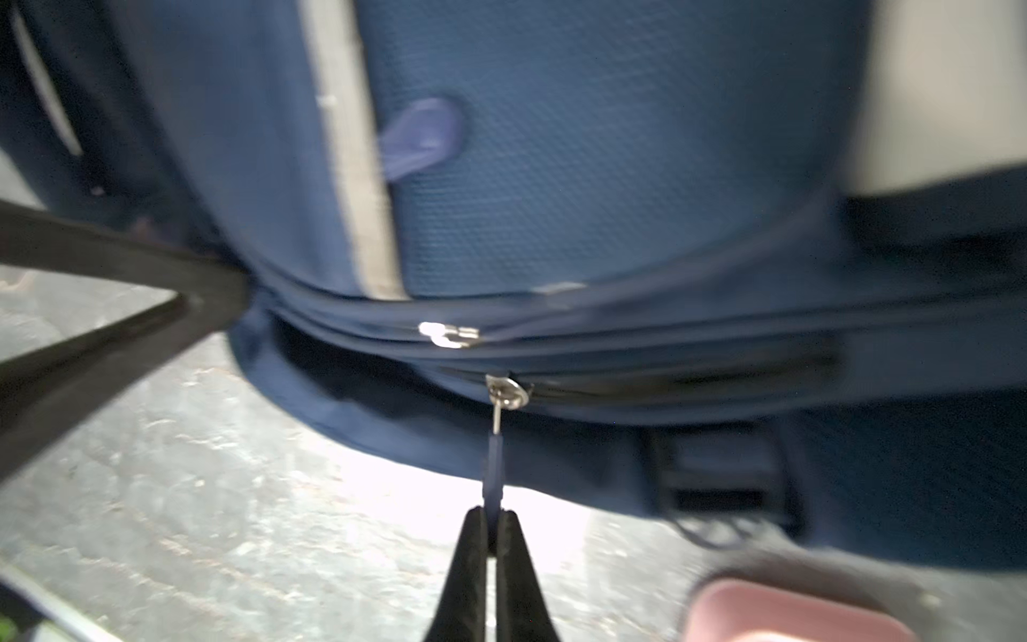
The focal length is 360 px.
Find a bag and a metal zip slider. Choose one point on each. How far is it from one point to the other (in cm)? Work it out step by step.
Bag: pixel (572, 101), depth ~ 7.1 cm
Metal zip slider: pixel (447, 335), depth ~ 9.9 cm
Gap across the image ~ 5.3 cm
Depth gap = 9.9 - 7.1 = 2.8 cm
Straight-line distance = sqrt(gap across the image**2 + depth gap**2) = sqrt(5.3**2 + 2.8**2) = 6.0 cm
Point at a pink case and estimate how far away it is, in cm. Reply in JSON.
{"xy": [740, 611], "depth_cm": 13.7}
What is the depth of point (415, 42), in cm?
7.3
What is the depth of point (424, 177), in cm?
7.9
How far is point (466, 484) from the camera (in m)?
0.16
